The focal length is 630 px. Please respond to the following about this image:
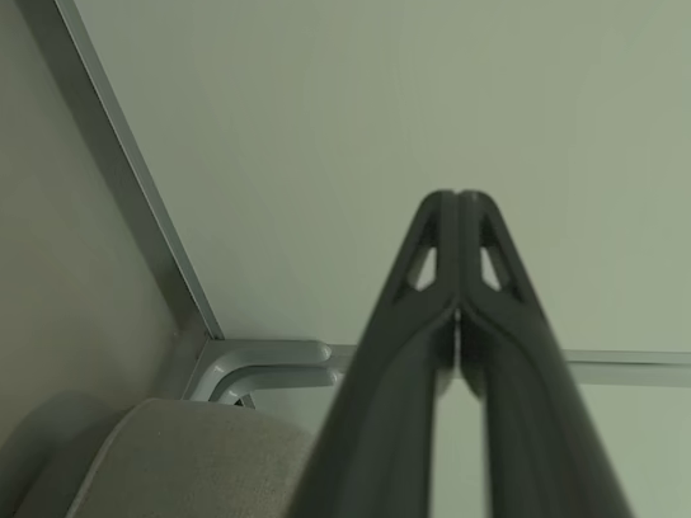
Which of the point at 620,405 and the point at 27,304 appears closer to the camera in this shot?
the point at 27,304

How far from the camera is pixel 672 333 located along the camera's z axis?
75.7cm

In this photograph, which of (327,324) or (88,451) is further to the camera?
(327,324)

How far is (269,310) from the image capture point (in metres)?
0.883

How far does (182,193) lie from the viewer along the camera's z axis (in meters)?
0.762

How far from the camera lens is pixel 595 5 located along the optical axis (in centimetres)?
49.9

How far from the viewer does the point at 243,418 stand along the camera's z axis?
732 mm

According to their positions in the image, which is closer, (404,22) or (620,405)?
(404,22)

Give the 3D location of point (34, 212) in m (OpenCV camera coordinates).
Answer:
(-0.325, -0.052, 0.705)

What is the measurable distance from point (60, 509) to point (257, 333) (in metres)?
0.332

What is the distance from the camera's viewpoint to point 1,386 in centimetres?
67.6

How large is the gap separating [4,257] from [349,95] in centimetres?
37.9

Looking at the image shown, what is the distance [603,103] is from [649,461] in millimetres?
600

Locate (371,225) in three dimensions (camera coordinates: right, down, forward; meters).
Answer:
(0.033, -0.041, 0.739)

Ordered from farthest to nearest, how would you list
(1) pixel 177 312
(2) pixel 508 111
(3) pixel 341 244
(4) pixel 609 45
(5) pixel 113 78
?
(1) pixel 177 312, (3) pixel 341 244, (5) pixel 113 78, (2) pixel 508 111, (4) pixel 609 45

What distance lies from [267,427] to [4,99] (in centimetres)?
43.1

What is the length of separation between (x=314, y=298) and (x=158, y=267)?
24.2 centimetres

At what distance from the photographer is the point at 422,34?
56.0 cm

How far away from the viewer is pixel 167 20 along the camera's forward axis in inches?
23.96

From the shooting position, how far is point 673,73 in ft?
1.711

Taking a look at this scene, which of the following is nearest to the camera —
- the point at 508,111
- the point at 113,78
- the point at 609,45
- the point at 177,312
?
the point at 609,45

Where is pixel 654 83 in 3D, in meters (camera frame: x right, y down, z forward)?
(0.290, -0.164, 0.532)

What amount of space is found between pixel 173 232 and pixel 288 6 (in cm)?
35.2
